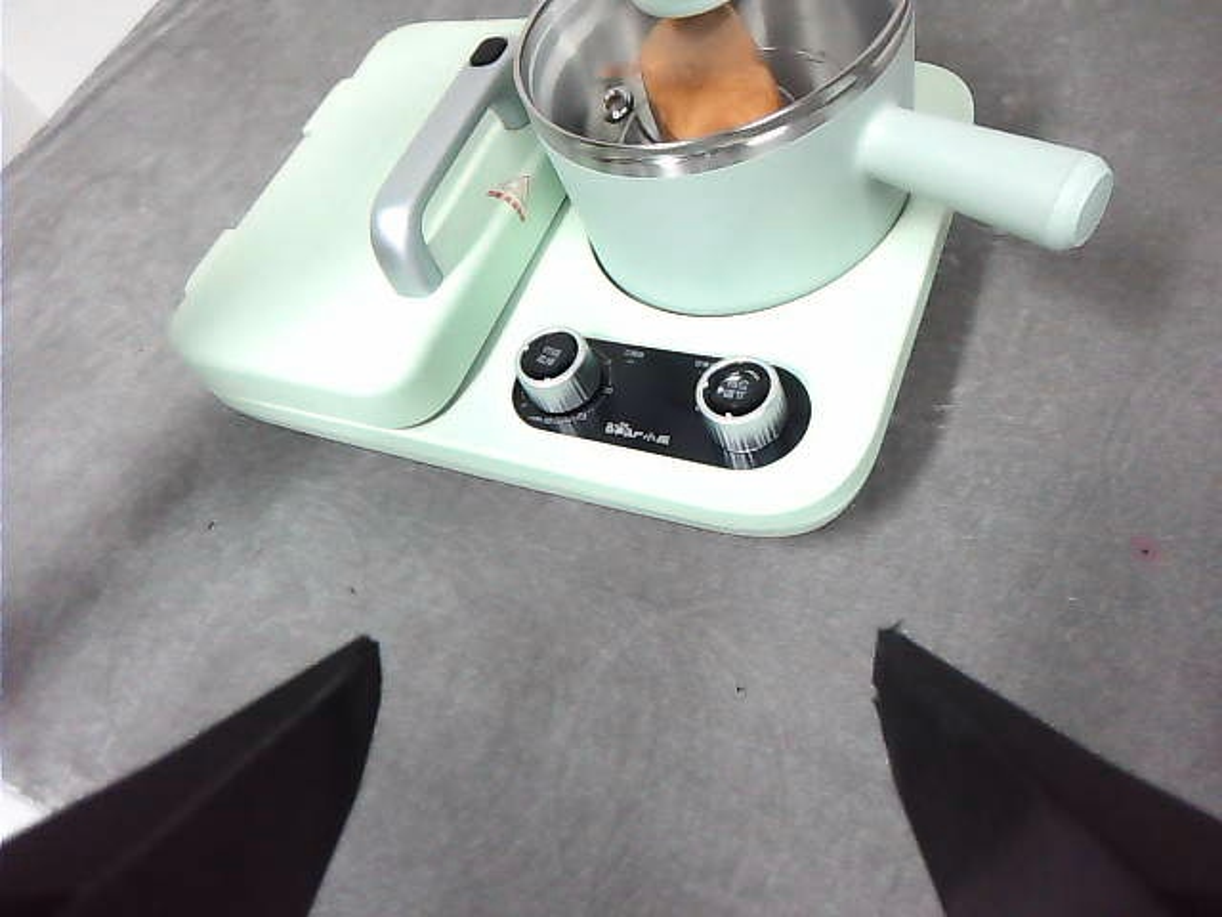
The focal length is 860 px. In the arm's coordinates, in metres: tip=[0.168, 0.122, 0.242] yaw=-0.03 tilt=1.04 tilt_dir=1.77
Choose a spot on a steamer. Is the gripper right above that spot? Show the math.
Steamer: at (736, 213)
Spot straight below the gripper: (858, 909)
Offset right in the picture ~ 0.006 m (measured in the arm's xy plane; from this camera angle, the point appears left of the landing spot)
Offset up in the picture ~ 0.216 m
Picture right, in the arm's axes = (cos(yaw), sin(yaw)) = (cos(-0.03), sin(-0.03)) = (1.000, -0.030)
Picture up, in the arm's axes = (-sin(yaw), cos(yaw)) = (0.030, 1.000)
Move = offset right * picture right + offset up * picture up = 0.006 * (1.000, -0.030) + 0.216 * (0.030, 1.000) = (0.012, 0.216) m
Target = tip + move = (0.168, 0.122) + (0.012, 0.216) = (0.180, 0.338) m
Length of the move = sqrt(0.012**2 + 0.216**2) = 0.216 m
Lined up (within 0.02 m)? 0.216 >= 0.02, so no
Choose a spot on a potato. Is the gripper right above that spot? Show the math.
Potato: at (707, 81)
Spot straight below the gripper: (858, 909)
Offset right in the picture ~ 0.005 m (measured in the arm's xy plane; from this camera angle, the point appears left of the landing spot)
Offset up in the picture ~ 0.261 m
Picture right, in the arm's axes = (cos(yaw), sin(yaw)) = (cos(-0.03), sin(-0.03)) = (1.000, -0.030)
Picture up, in the arm's axes = (-sin(yaw), cos(yaw)) = (0.030, 1.000)
Move = offset right * picture right + offset up * picture up = 0.005 * (1.000, -0.030) + 0.261 * (0.030, 1.000) = (0.013, 0.261) m
Target = tip + move = (0.168, 0.122) + (0.013, 0.261) = (0.181, 0.383) m
Length of the move = sqrt(0.013**2 + 0.261**2) = 0.261 m
Lined up (within 0.02 m)? 0.261 >= 0.02, so no
